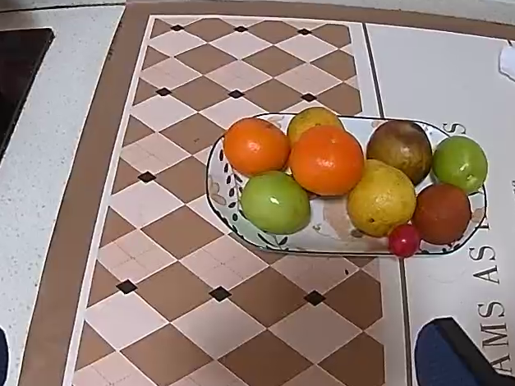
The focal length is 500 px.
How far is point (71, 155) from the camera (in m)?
0.532
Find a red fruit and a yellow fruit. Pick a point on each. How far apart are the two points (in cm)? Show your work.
Red fruit: at (402, 240), depth ~ 39.8 cm
Yellow fruit: at (379, 203), depth ~ 40.8 cm
Difference across the image ~ 3.6 cm
Depth difference = 40.8 - 39.8 = 1.0 cm
Straight-line distance = sqrt(difference across the image**2 + depth difference**2) = sqrt(3.6**2 + 1.0**2) = 3.7 cm
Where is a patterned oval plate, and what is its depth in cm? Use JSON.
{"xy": [328, 232], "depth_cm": 45.3}
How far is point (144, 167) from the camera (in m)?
0.517
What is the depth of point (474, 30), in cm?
63.1
